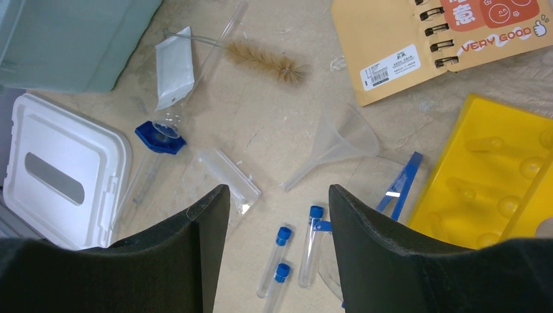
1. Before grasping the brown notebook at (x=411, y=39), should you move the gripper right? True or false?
true
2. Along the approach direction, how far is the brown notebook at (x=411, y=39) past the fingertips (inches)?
Roughly 5 in ahead of the tips.
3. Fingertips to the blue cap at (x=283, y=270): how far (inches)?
Close to 7 in.
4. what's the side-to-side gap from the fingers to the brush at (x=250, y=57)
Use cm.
Roughly 3 cm to the left for the brush at (x=250, y=57).
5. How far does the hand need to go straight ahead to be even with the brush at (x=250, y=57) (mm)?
197 mm from the fingertips.
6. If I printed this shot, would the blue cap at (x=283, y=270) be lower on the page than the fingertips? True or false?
True.
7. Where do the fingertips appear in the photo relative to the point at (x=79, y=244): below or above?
The fingertips appear above the point at (x=79, y=244) in the photo.
